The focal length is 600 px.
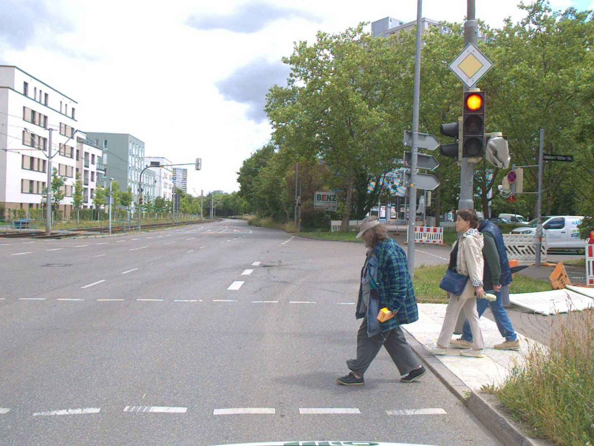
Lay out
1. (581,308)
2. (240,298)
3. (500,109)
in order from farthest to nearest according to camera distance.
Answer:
1. (500,109)
2. (240,298)
3. (581,308)

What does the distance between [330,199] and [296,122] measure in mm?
14806

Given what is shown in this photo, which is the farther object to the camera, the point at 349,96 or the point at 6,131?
the point at 6,131

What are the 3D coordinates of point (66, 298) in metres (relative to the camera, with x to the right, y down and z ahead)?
(-4.26, 1.33, 11.11)

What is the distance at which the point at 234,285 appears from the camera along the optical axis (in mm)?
13290

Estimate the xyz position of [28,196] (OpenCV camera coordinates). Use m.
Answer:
(-34.26, -3.20, 76.53)

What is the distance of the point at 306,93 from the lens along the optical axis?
46013mm

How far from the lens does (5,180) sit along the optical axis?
7028 cm

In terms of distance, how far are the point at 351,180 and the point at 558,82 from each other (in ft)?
62.5

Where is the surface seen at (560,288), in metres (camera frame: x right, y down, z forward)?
(5.14, 1.22, 11.69)

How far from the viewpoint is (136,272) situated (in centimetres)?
1580

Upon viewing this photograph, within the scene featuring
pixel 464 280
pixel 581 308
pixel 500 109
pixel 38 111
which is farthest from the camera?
pixel 38 111

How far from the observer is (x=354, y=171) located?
5506 centimetres

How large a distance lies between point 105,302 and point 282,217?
5960 cm

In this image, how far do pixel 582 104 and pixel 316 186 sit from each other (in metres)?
39.6

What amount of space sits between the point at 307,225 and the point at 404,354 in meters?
47.7

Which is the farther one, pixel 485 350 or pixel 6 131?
pixel 6 131

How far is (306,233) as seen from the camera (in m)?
46.9

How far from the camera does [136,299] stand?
11.0 metres

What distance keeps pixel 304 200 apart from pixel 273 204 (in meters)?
16.5

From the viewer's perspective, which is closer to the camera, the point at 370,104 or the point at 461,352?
the point at 461,352

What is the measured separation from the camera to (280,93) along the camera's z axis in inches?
1719

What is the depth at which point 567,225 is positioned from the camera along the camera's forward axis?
2997 centimetres
